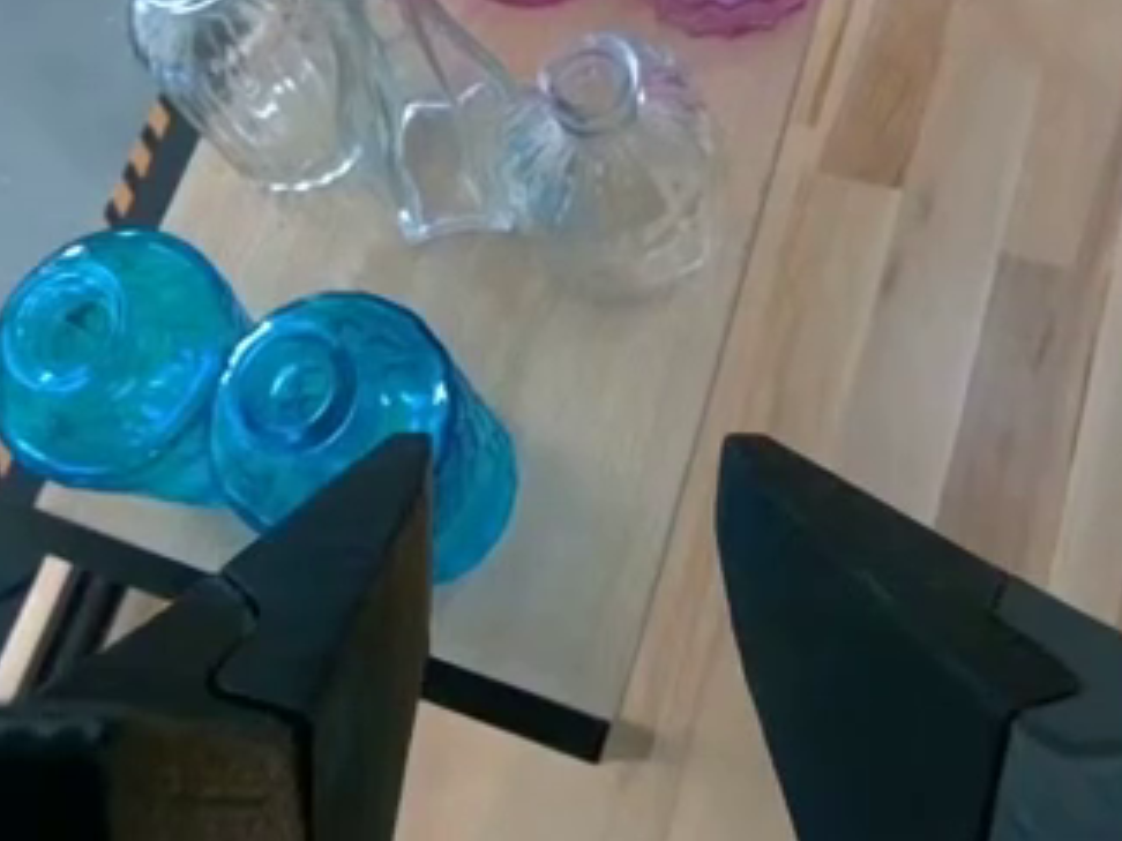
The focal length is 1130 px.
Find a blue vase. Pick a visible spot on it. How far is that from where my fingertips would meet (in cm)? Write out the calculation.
Where the fingertips would meet: at (593, 486), depth ≈ 11.0 cm
Blue vase: at (122, 320), depth ≈ 27.7 cm
Ahead = object depth − fingertip depth = 27.7 − 11.0 = 16.7 cm
Right of the fingertips ≈ -10.1 cm
Down from the fingertips ≈ -1.2 cm
Distance = √(ahead² + right² + down²) = √(16.7² + (-10.1)² + (-1.2)²) = 19.6 cm
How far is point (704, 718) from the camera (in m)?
0.43
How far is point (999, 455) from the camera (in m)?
0.45
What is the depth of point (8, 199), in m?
1.65
